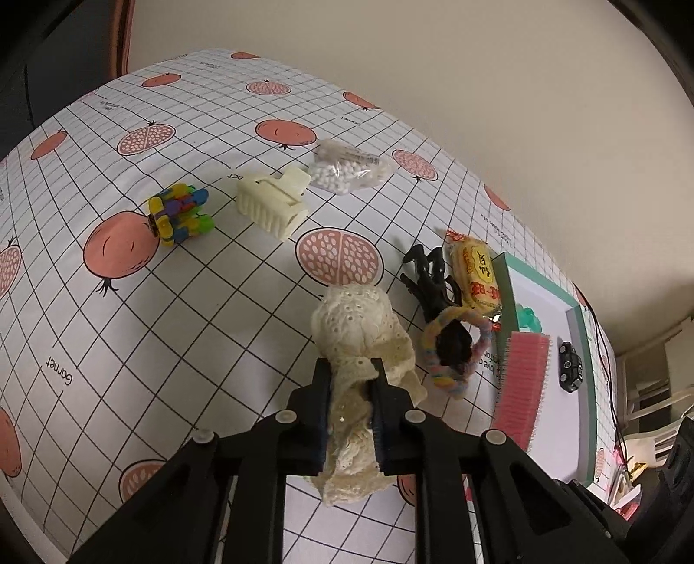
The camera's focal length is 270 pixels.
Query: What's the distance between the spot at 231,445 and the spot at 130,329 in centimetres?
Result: 12.2 centimetres
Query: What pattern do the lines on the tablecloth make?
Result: A grid of thin dark lines.
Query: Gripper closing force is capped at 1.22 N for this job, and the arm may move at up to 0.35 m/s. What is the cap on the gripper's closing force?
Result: The gripper's closing force is capped at 1.22 N.
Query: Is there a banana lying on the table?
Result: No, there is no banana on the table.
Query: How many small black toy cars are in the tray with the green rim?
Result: One toy car.
